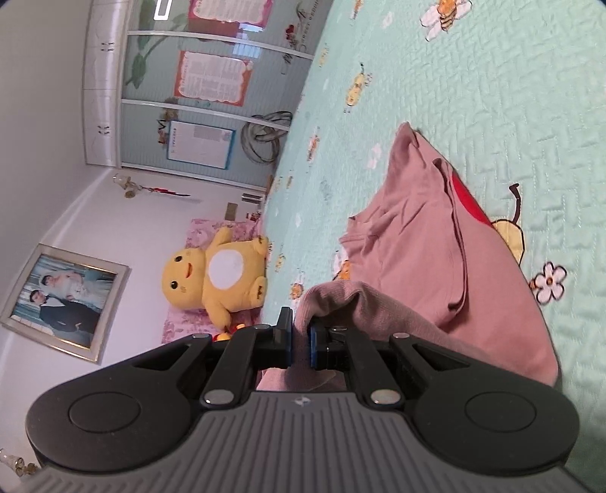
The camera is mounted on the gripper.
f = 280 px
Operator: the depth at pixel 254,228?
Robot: 2.03 metres
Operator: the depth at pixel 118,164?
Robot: 2.35 metres
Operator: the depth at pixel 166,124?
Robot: 2.17 metres
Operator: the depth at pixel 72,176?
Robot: 2.08 metres
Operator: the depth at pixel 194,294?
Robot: 1.40 metres
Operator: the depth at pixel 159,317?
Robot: 1.55 metres
